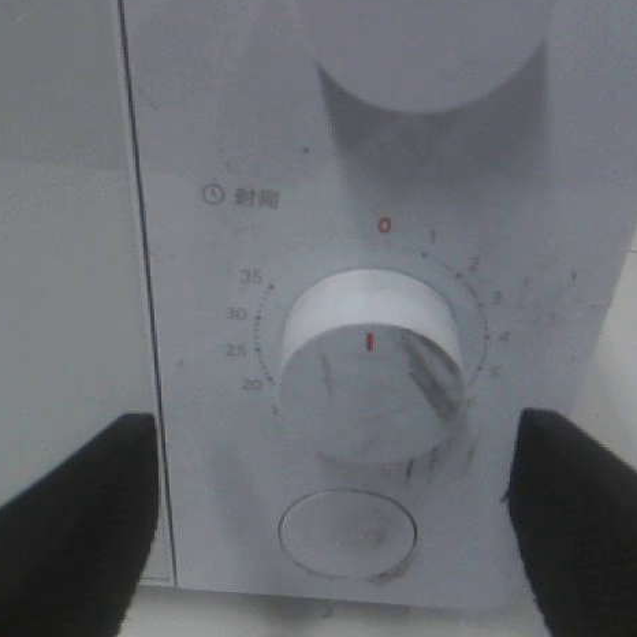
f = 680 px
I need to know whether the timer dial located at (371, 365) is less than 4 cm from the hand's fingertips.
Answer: Yes.
